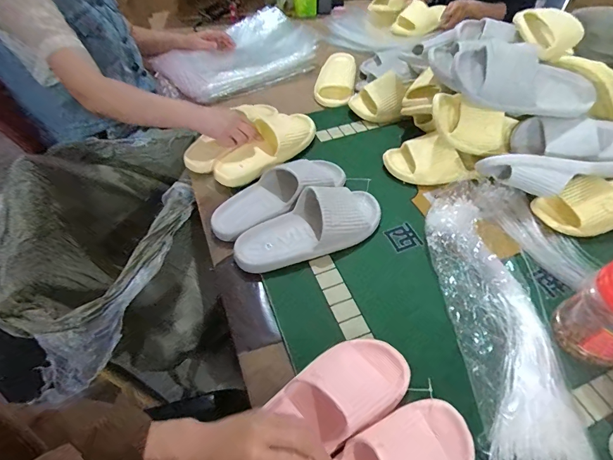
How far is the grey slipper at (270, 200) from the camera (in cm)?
68.2
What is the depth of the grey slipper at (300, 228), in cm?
62.4
